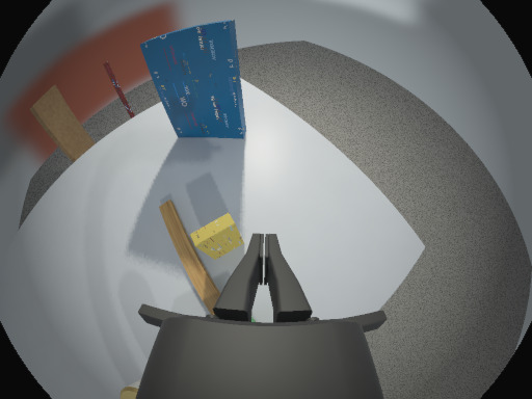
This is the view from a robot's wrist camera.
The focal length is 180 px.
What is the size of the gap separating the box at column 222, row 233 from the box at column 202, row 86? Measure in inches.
8
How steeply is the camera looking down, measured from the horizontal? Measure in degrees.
61
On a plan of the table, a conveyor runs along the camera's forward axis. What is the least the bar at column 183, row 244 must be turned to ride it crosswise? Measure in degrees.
55
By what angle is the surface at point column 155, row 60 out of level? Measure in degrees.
90
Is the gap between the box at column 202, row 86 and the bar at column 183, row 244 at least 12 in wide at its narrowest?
Nope
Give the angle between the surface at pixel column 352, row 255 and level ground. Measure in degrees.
0
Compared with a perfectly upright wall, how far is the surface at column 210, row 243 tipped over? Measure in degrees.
1
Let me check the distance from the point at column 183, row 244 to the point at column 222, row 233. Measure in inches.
4
